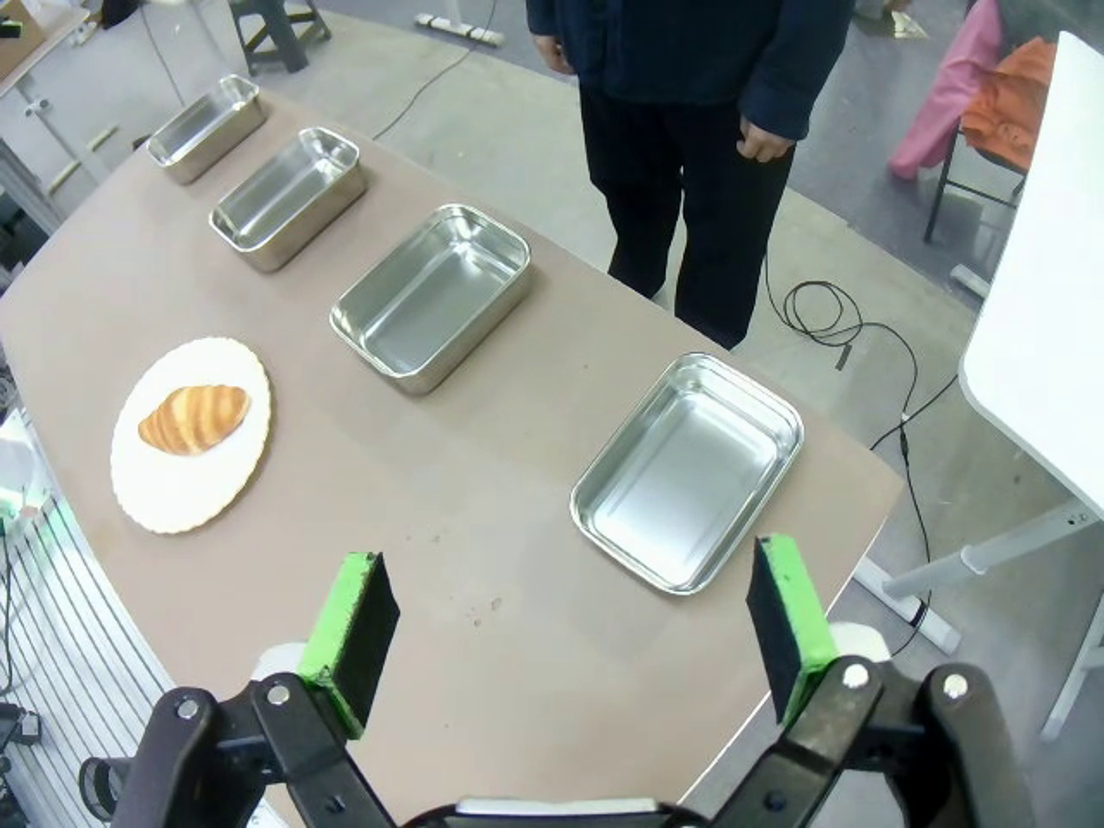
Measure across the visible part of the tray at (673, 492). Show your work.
True span ≈ 13.7 cm
Opposite edges: (624, 424), (753, 519)
Span in pixels = √((753 − 624)² + (519 − 424)²) = 160 px
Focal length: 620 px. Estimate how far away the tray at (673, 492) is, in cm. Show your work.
Depth = focal length × true span ÷ span in pixels = 620 × 13.7 ÷ 160 = 53.1 cm
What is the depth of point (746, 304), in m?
1.298
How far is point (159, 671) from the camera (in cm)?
62.3
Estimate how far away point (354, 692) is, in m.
0.109
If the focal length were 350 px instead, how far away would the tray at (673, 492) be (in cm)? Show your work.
Depth = focal length × true span ÷ span in pixels = 350 × 13.7 ÷ 160 = 30.0 cm
